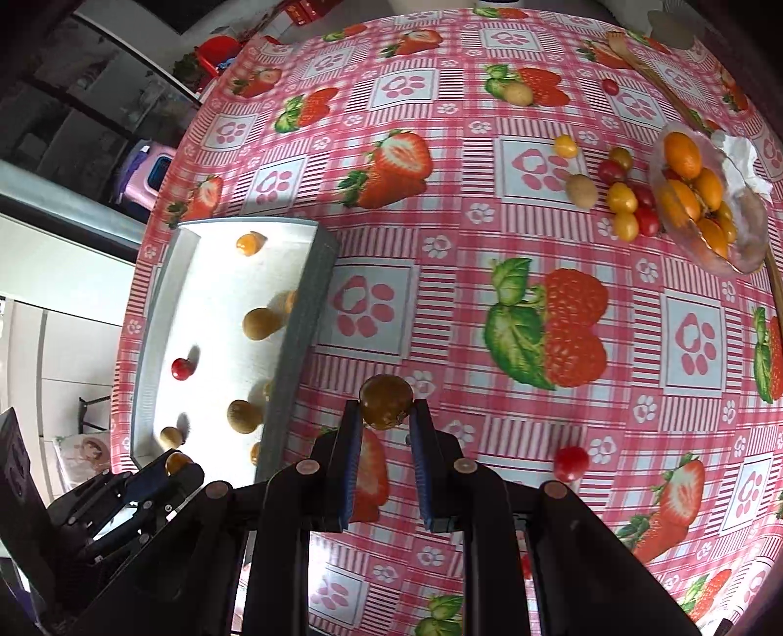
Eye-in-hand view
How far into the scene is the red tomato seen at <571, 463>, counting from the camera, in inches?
5.4 in.

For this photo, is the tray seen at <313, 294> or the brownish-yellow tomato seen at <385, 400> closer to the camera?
The brownish-yellow tomato.

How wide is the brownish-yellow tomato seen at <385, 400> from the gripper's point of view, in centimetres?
2.2 cm.

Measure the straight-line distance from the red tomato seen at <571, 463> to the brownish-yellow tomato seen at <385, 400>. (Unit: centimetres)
11.9 cm.

